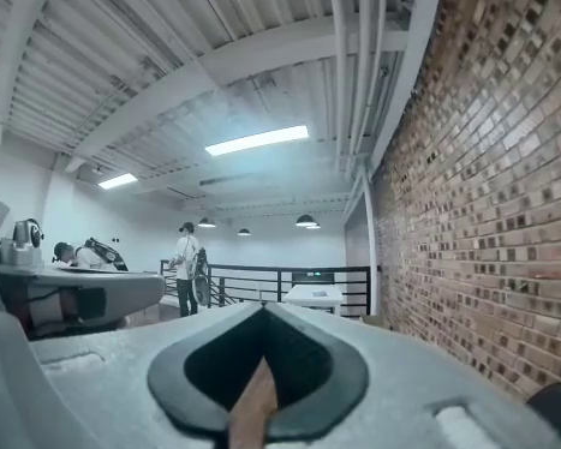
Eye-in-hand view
In terms of distance to the camera, between the spot at pixel (240, 67) and the spot at pixel (311, 109) the larger belongs to the spot at pixel (311, 109).
In terms of distance to the camera, between the spot at pixel (320, 105) and the spot at pixel (232, 160) the larger belongs to the spot at pixel (232, 160).
In terms of distance to the camera, between the spot at pixel (375, 78) and the spot at pixel (344, 112) the larger belongs to the spot at pixel (344, 112).
The distance from the camera to the spot at pixel (342, 99) comes out to 1.5 m.
distance from the spot at pixel (232, 160) to the spot at pixel (320, 105) is roughly 1.9 m
From the spot at pixel (344, 112) to the spot at pixel (311, 109) it is 0.6 m.
